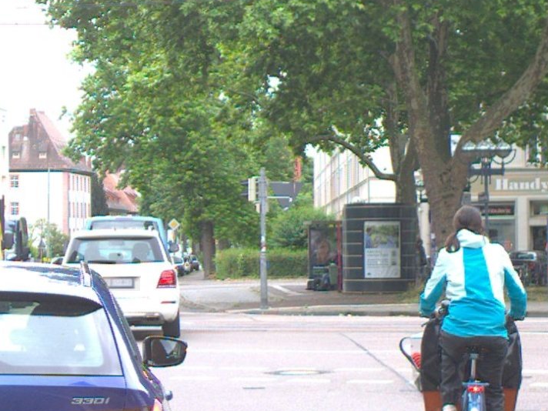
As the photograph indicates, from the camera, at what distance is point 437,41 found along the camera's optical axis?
67387 mm

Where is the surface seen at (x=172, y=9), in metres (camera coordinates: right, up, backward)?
(-2.71, 5.24, -71.10)

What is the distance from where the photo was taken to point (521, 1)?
72148 mm

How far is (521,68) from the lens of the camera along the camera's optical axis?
7295 cm

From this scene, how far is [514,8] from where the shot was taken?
72.2 meters

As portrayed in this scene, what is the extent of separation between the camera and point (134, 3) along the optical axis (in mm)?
66865

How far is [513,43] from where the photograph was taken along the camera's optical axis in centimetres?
7270

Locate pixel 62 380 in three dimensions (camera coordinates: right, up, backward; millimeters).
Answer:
(-751, -618, -9358)

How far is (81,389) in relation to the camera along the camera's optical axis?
937 centimetres

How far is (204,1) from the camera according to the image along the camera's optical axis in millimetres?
67496

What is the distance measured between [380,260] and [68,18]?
19872mm

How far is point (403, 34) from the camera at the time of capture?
70545 millimetres

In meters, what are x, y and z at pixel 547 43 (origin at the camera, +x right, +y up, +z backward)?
(7.45, 4.39, -72.65)
